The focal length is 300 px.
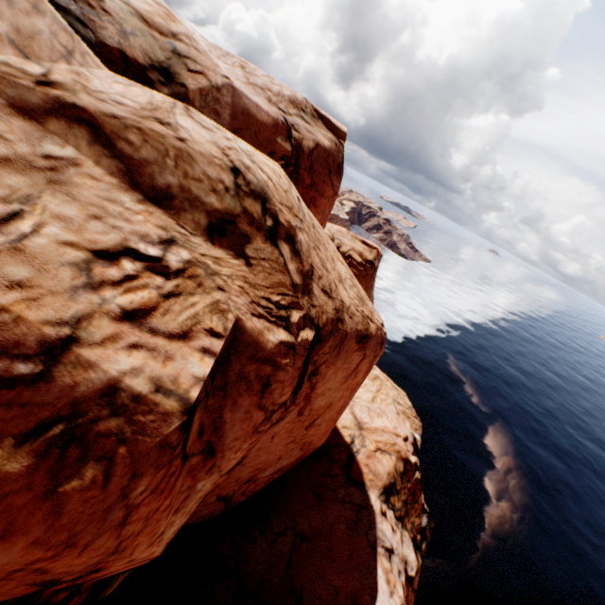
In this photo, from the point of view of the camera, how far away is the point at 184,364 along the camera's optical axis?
4223 mm

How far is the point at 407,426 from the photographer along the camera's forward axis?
18.7 m

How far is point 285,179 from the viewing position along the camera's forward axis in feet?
32.5

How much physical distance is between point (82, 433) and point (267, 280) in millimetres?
4367

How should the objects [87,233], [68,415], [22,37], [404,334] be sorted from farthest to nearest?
[404,334]
[22,37]
[87,233]
[68,415]

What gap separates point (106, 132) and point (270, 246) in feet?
11.8

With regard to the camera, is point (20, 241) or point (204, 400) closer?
point (20, 241)

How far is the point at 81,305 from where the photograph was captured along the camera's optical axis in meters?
3.61

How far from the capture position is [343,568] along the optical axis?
40.8 ft

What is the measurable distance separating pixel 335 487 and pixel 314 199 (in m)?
14.1

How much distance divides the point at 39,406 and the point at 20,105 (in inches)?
167

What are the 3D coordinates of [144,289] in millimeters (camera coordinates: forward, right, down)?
(4270, -2235, -180)

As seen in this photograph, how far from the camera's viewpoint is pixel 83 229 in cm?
410

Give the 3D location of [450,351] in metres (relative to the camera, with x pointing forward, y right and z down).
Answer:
(69.69, 34.08, 11.22)

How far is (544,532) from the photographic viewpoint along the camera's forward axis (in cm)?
3747

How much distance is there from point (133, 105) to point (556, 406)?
93196 millimetres

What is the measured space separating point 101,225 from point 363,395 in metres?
17.4

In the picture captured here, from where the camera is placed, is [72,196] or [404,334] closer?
[72,196]

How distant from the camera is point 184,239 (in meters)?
5.43

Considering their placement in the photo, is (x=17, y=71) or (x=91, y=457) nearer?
(x=91, y=457)

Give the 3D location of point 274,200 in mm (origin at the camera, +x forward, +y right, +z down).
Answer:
(7605, -701, -2555)

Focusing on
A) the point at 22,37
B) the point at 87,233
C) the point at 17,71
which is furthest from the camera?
the point at 22,37

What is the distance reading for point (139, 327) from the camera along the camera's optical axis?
3.99 meters
